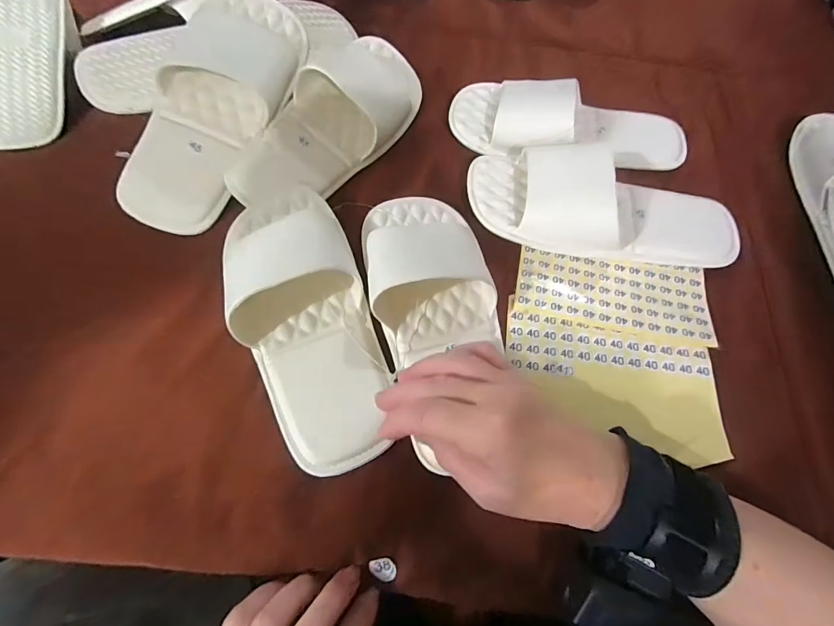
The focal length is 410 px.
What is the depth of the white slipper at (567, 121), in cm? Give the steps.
Edges: (449, 111), (685, 133)
True size parallel to the image plane ≈ 24.9 cm
Size in pixels = sqrt((685 - 449)^2 + (133 - 111)^2) = 237 px
Distance from the camera = focal length * true size / size in pixels = 410 * 24.9 / 237 = 43.1 cm
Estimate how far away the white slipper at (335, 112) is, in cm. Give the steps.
Edges: (369, 36), (248, 205)
True size parallel to the image plane ≈ 20.1 cm
Size in pixels = sqrt((369 - 248)^2 + (205 - 36)^2) = 208 px
Distance from the camera = focal length * true size / size in pixels = 410 * 20.1 / 208 = 39.6 cm
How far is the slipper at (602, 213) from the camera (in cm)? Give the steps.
Edges: (466, 187), (734, 218)
True size parallel to the image plane ≈ 24.9 cm
Size in pixels = sqrt((734 - 466)^2 + (218 - 187)^2) = 270 px
Distance from the camera = focal length * true size / size in pixels = 410 * 24.9 / 270 = 37.8 cm
